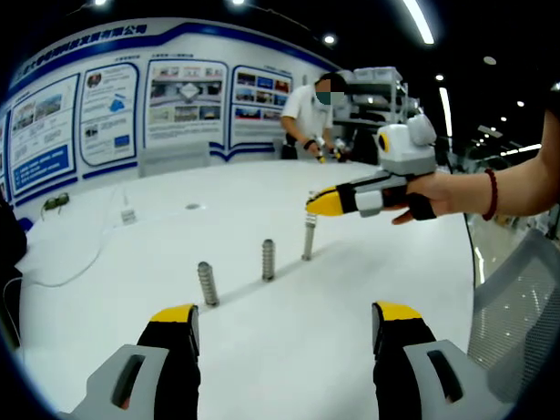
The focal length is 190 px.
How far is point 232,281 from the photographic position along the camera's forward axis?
233 millimetres

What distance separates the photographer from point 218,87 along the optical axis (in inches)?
72.89

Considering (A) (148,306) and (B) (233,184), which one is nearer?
(A) (148,306)

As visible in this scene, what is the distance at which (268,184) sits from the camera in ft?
2.31

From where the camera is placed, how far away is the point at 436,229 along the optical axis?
40.5 centimetres

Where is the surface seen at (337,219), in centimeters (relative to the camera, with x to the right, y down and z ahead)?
(13.4, 2.1, 43.8)

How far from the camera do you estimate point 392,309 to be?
0.08 metres

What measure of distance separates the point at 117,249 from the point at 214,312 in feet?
0.81

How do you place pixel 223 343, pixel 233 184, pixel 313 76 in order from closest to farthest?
pixel 223 343, pixel 233 184, pixel 313 76

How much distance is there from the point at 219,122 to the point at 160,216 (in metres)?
2.00

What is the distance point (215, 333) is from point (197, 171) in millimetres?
907

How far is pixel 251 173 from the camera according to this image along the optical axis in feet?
2.89

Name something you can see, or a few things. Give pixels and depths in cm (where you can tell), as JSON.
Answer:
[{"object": "standing person", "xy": [310, 115], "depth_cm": 140.6}, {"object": "mesh chair", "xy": [524, 302]}]

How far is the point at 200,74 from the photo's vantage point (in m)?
1.65

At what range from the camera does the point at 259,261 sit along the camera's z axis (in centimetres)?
27.9

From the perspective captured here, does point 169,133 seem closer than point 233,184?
No

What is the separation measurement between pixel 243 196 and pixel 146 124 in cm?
180.6

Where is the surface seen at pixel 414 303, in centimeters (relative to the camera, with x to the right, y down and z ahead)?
(17.9, 12.3, 18.8)
